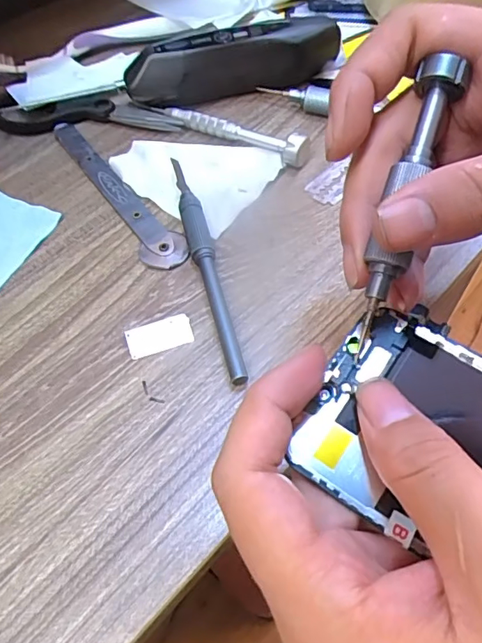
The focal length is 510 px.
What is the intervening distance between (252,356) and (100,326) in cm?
7.8

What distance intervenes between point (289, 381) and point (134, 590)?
10.1 centimetres

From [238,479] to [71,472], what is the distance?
0.335 feet

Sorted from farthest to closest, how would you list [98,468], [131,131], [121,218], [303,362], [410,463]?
[131,131]
[121,218]
[98,468]
[303,362]
[410,463]

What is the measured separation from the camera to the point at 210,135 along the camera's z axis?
328 millimetres

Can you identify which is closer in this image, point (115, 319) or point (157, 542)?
point (157, 542)

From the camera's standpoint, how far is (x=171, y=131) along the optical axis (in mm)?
331

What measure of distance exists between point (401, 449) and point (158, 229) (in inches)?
7.42

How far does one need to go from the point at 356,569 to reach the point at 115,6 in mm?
439

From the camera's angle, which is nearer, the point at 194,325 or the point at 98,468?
the point at 98,468

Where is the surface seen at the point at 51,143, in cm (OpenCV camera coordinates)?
(-12.3, -11.6, 33.1)

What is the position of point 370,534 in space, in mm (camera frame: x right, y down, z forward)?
(41, 67, 160)

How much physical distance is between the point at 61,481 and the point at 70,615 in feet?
0.163

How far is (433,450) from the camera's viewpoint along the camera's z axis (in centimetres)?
14.0

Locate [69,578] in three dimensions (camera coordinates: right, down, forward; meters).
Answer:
(-0.064, 0.097, 0.191)

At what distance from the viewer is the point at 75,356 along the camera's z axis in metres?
0.243

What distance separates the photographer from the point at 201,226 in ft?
0.924

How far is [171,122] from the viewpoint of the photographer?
0.332m

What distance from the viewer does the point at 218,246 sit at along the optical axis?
280 mm

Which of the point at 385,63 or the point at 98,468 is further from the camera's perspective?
the point at 98,468

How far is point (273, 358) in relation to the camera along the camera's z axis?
0.242 metres

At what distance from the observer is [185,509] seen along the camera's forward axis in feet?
0.669

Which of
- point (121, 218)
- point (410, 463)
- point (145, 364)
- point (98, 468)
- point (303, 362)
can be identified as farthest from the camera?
point (121, 218)
